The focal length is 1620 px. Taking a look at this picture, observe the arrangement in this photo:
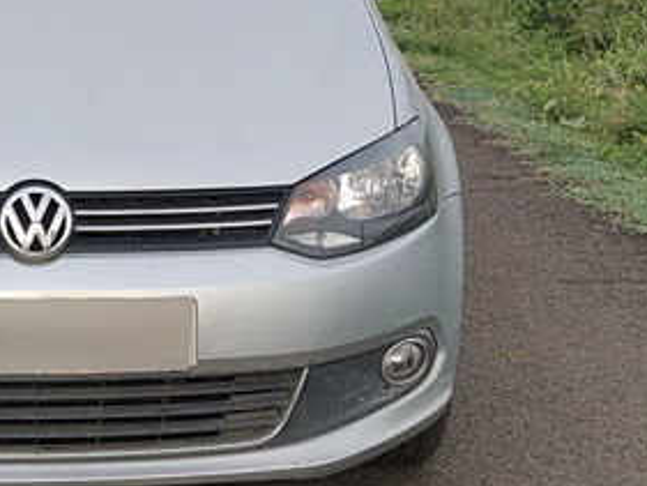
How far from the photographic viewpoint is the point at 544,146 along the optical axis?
8275 millimetres

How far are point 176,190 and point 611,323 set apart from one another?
2513 mm

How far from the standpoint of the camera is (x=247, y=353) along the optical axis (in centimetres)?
310

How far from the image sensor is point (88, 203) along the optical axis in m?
3.08

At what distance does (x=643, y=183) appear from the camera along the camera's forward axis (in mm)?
7337

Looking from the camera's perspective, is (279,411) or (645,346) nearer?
(279,411)

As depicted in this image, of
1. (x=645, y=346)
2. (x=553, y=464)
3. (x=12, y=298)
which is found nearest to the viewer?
(x=12, y=298)

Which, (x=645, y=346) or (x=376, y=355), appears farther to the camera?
(x=645, y=346)

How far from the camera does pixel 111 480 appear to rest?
3116mm

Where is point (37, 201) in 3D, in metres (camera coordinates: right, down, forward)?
(-0.54, -0.08, 3.05)

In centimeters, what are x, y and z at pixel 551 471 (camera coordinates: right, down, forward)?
(55, 55, 401)

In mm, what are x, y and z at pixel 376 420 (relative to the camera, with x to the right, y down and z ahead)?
(108, 365, 3362)

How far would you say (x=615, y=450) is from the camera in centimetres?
418

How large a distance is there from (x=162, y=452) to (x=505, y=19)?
10.6 m

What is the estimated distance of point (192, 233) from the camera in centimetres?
314

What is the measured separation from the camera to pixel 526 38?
40.7ft

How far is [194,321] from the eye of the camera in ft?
10.0

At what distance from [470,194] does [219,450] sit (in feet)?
13.5

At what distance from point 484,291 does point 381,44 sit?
194 cm

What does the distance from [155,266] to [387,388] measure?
0.62m

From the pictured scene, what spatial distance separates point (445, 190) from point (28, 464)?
1.08 m

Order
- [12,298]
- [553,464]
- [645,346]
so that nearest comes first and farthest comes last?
[12,298], [553,464], [645,346]
